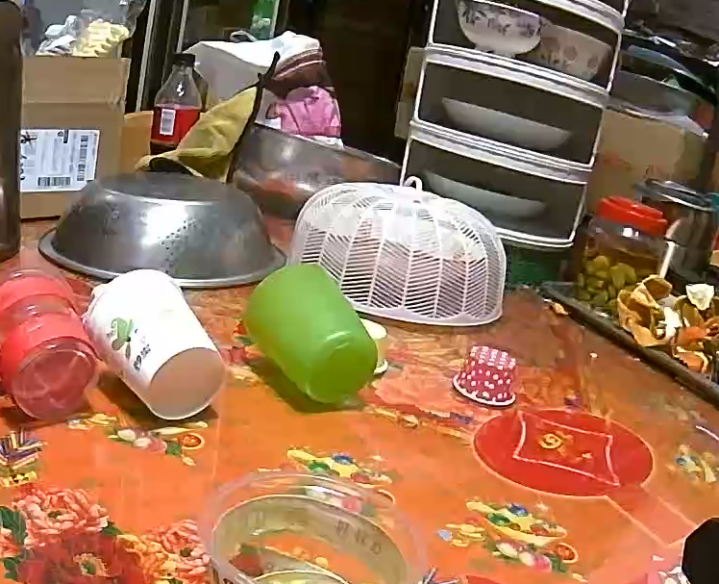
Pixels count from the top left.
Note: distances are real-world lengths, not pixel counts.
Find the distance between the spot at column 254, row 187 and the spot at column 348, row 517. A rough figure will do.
Estimated: 71 centimetres.
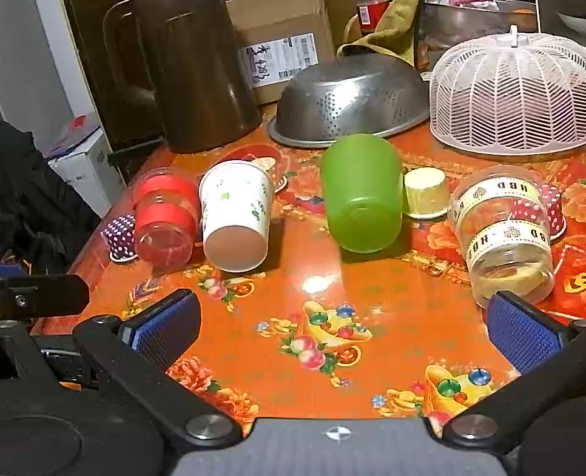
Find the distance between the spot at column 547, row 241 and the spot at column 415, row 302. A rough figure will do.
Estimated: 10 centimetres.
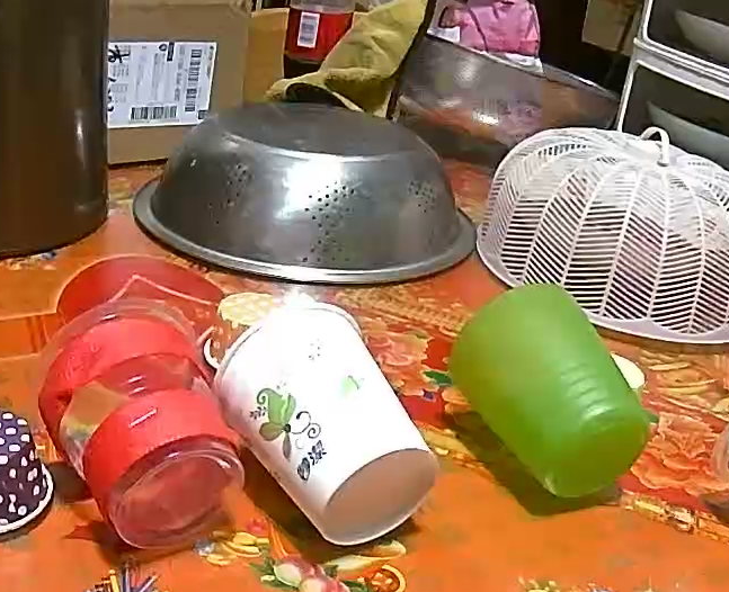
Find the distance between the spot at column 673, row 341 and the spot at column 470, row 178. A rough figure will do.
Estimated: 31 centimetres.
